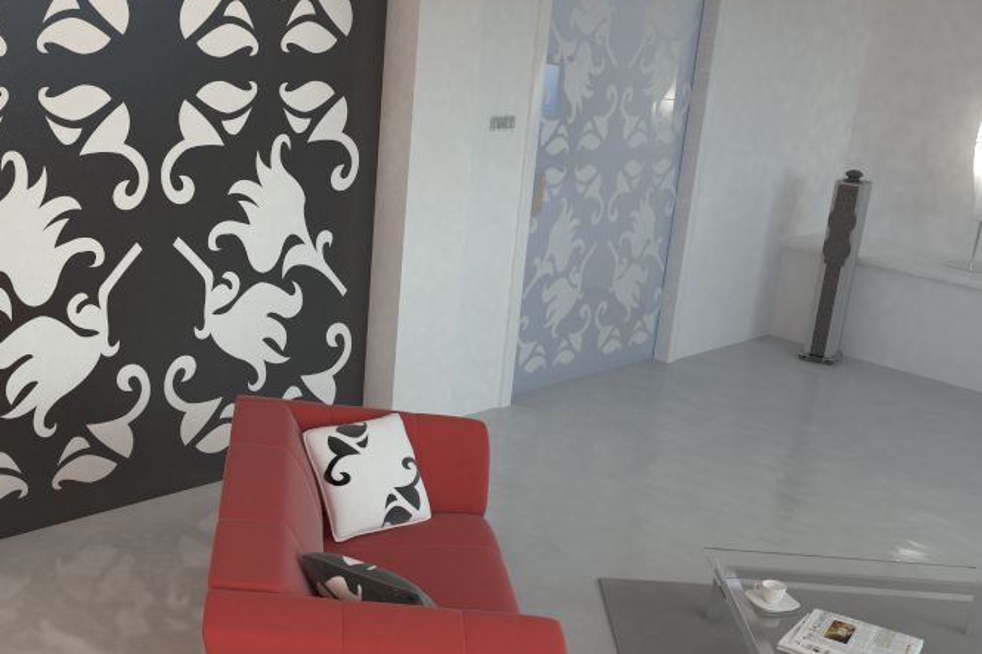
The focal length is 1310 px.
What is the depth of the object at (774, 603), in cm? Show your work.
Edge pixels: (745, 591), (800, 605)
Actual size ≈ 18.8 cm
Apparent size = sqrt((800 - 745)^2 + (605 - 591)^2) = 57 px
Depth = focal length * actual size / apparent size = 1310 * 18.8 / 57 = 432.1 cm
